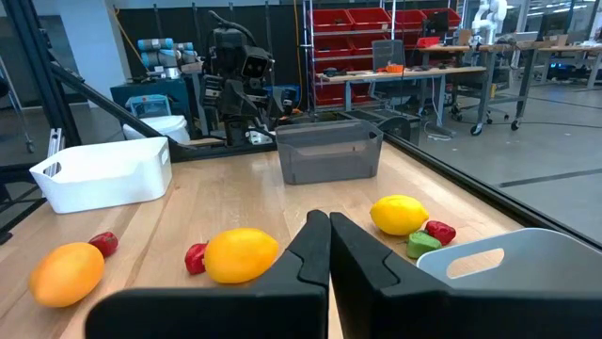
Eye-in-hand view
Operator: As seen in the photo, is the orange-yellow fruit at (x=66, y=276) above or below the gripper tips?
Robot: The orange-yellow fruit at (x=66, y=276) appears below the gripper tips in the photo.
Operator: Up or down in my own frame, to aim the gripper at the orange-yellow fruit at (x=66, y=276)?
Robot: You'd move down.
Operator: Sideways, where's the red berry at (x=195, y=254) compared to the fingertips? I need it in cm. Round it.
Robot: That's 14 centimetres to the left.
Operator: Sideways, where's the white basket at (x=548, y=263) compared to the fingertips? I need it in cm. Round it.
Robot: That's 20 centimetres to the right.
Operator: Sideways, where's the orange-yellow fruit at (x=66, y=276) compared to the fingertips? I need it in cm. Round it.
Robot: That's 25 centimetres to the left.
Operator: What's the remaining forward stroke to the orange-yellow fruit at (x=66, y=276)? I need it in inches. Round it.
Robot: The orange-yellow fruit at (x=66, y=276) is 6 inches ahead.
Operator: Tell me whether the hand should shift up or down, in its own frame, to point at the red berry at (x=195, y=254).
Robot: Move the gripper down.
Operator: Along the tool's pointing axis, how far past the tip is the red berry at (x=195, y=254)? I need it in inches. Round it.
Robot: 8 inches or so.
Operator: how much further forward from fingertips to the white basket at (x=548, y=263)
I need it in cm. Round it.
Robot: 11 centimetres in the pointing direction.
